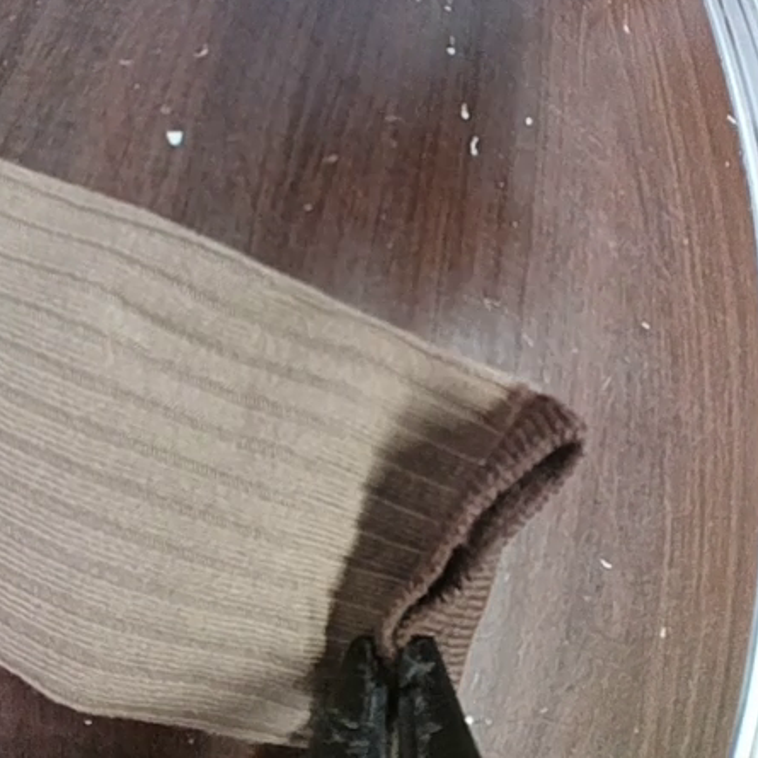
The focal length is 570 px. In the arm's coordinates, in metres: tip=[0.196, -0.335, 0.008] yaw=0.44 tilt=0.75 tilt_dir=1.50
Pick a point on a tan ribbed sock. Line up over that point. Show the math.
Tan ribbed sock: at (142, 467)
Spot straight below the gripper: (379, 655)
Error right in the picture ≈ -0.042 m
Error up in the picture ≈ 0.034 m
Picture right, in the arm's axes = (cos(yaw), sin(yaw)) = (cos(0.44), sin(0.44)) = (0.905, 0.426)
Picture up, in the arm's axes = (-sin(yaw), cos(yaw)) = (-0.426, 0.905)
Move = error right × picture right + error up × picture up = -0.042 × (0.905, 0.426) + 0.034 × (-0.426, 0.905) = (-0.052, 0.013) m
Goal = tip + move = (0.196, -0.335) + (-0.052, 0.013) = (0.144, -0.322) m
Length of the move = √((-0.052)² + 0.013²) = 0.054 m
Already lined up (within 0.02 m)? 0.054 ≥ 0.02, so no
